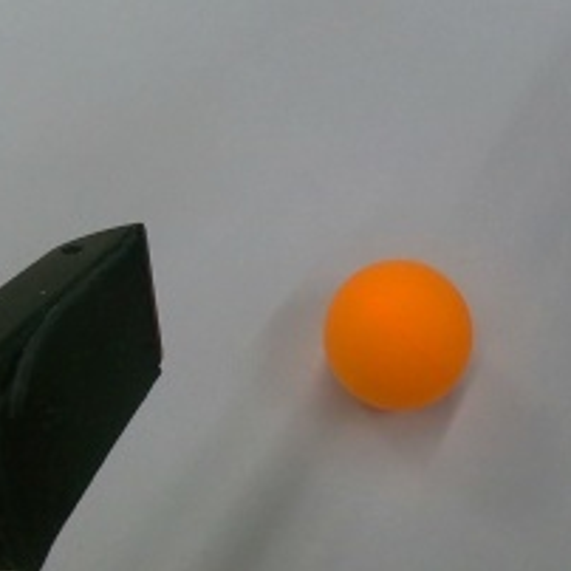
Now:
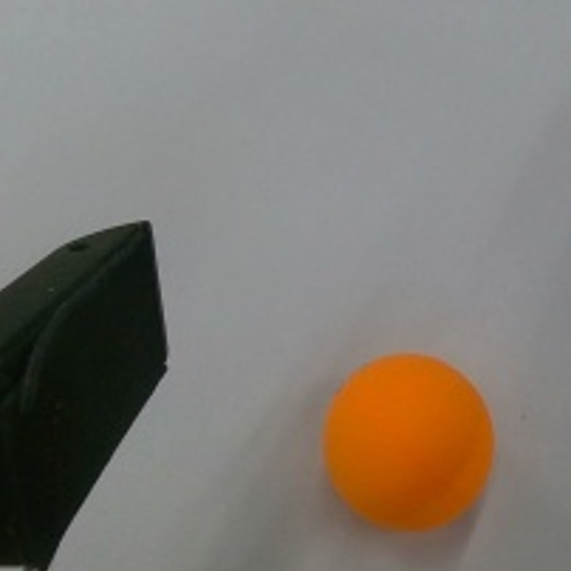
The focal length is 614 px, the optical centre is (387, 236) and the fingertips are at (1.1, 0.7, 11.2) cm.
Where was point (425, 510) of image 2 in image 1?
[413, 386]
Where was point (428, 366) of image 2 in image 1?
[418, 271]
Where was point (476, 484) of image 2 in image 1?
[458, 368]
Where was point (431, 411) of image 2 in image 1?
[420, 303]
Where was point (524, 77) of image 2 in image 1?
[510, 46]
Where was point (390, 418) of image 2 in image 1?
[384, 308]
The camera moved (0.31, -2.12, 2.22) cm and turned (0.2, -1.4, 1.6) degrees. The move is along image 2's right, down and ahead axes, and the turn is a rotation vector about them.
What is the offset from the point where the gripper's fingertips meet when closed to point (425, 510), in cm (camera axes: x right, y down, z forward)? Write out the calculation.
In image 1: (413, 386)
Lens distortion: small
Corrected for the turn = (413, 386) rotated by (-0.2, 1.4, -1.6) degrees = (432, 387)
Disparity in y = 387 - 510 = -123 px
Pixels from centre = 387 - 236 = 151 px
Depth = (focal length × move down - pixels from centre × move ahead) / disparity = (614 × (-2.12) - 151 × 2.22) / (-123) = (-1301.68 - 335.22) / (-123) = -1636.9 / (-123) = 13.3 cm
Right of the camera = (x - centre x) × depth / focal length = (425 - 387) × 13.3 / 614 = 0.8 cm
Down from the camera = (y - centre y) × depth / focal length = (510 - 236) × 13.3 / 614 = 5.9 cm
From the fingertips = (right, down, depth) - fingertips = (0.8, 5.9, 13.3) - (1.1, 0.7, 11.2) = (-0.3, 5.2, 2.1) cm
Between the fingers? no
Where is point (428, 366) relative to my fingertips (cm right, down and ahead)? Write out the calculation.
In image 1: (418, 271)
Lens distortion: small
Corrected for the turn = (418, 271) rotated by (-0.2, 1.4, -1.6) degrees = (434, 272)
Disparity in y = 272 - 366 = -94 px
Pixels from centre = 272 - 236 = 36 px
Depth = (focal length × move down - pixels from centre × move ahead) / disparity = (614 × (-2.12) - 36 × 2.22) / (-94) = (-1301.68 - 79.92) / (-94) = -1381.6 / (-94) = 14.7 cm
Right of the camera = (x - centre x) × depth / focal length = (428 - 387) × 14.7 / 614 = 1.0 cm
Down from the camera = (y - centre y) × depth / focal length = (366 - 236) × 14.7 / 614 = 3.1 cm
From the fingertips = (right, down, depth) - fingertips = (1.0, 3.1, 14.7) - (1.1, 0.7, 11.2) = (-0.1, 2.4, 3.5) cm
Between the fingers? no
